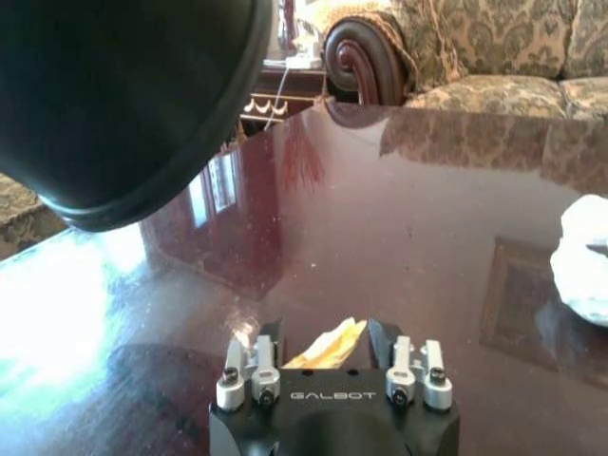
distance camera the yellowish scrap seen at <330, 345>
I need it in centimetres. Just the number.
21.6
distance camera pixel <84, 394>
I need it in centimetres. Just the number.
22.0
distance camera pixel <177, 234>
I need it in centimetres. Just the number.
38.0
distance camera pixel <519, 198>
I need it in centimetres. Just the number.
38.6
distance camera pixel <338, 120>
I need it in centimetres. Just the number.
69.3
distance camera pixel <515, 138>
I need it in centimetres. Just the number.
54.6
